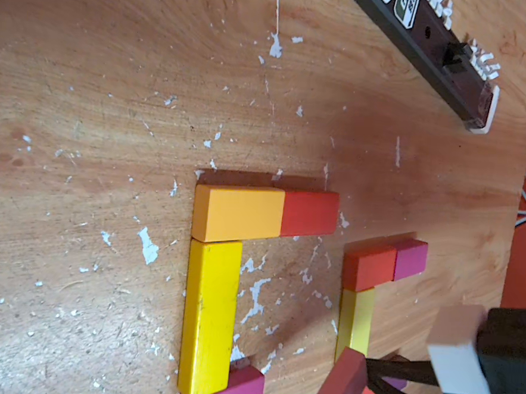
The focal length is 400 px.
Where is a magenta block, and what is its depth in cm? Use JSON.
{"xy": [413, 249], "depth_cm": 38.2}
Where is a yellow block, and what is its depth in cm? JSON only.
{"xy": [215, 259], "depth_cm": 23.3}
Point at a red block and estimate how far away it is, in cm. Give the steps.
Location: (310, 206)
Opposite edges: (310, 191), (310, 235)
Size in pixels = 235 - 191 = 44 px
True size ≈ 2.9 cm
Distance = focal length × true size / size in pixels = 400 × 2.9 / 44 = 26.4 cm
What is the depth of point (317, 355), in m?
0.34
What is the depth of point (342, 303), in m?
0.34
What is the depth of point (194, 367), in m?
0.24
